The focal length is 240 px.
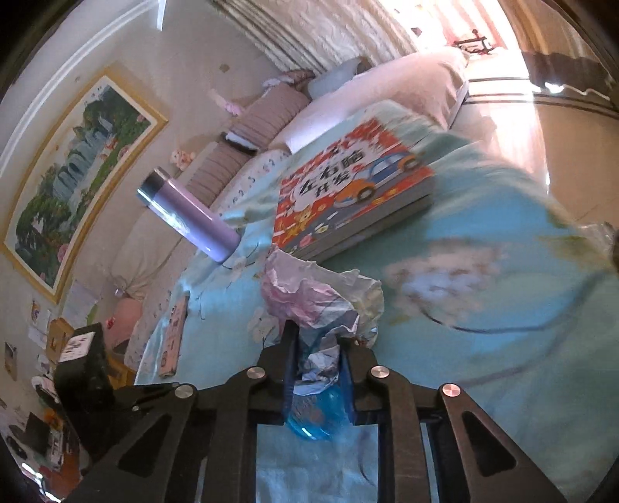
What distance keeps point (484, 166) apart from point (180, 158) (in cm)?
217.0

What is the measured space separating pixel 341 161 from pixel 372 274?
147mm

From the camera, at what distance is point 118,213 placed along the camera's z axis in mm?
1485

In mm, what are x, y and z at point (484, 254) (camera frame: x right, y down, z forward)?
(108, -7, 123)

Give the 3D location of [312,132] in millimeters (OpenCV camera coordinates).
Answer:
(-5, -717, 1146)

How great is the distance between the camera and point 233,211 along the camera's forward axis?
524mm

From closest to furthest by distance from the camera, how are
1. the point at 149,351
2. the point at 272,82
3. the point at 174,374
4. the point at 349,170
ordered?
the point at 349,170 → the point at 174,374 → the point at 149,351 → the point at 272,82

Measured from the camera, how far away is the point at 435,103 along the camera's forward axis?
0.732 meters

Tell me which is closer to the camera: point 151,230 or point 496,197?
point 496,197

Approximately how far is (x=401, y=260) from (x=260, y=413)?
0.458ft

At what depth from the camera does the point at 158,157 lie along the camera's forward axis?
1587 mm

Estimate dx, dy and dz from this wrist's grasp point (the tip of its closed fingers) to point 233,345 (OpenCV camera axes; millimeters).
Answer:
(-87, 50, 107)

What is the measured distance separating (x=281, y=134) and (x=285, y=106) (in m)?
0.379

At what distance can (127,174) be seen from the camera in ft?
4.783

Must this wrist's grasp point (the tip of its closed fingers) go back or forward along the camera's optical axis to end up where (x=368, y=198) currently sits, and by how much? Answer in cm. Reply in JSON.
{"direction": "forward", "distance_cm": 5.6}

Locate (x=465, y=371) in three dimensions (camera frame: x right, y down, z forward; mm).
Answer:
(80, 56, 98)

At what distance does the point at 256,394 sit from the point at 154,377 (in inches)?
17.10

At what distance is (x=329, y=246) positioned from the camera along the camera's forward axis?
0.657ft

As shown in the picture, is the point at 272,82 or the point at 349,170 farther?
the point at 272,82

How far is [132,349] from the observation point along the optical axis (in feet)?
3.631

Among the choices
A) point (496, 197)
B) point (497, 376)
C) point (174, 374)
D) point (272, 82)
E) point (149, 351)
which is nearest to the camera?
point (497, 376)

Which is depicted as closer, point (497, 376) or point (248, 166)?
point (497, 376)

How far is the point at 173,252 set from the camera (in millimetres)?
1655

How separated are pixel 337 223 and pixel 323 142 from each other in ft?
0.979

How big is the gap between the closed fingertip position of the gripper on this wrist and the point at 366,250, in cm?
9.1

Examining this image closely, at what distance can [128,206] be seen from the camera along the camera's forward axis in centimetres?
152.9

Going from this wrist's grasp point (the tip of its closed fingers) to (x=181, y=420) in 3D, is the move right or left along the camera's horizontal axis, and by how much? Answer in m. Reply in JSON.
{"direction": "left", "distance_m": 0.039}
